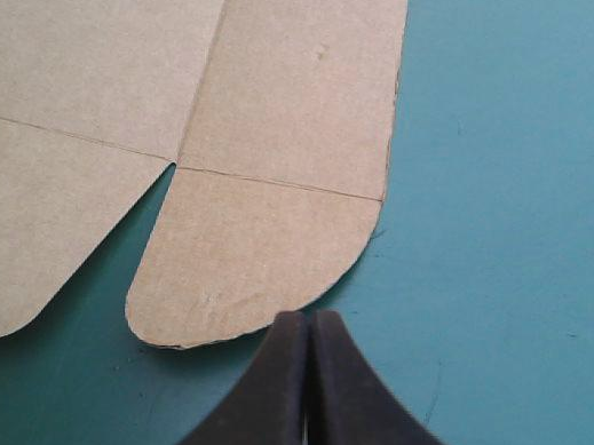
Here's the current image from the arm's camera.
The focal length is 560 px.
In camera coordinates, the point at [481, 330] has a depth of two hundred thirty-two millimetres.
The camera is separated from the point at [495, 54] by three hundred millimetres.
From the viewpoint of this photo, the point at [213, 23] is two hundred ninety-seven millimetres away.
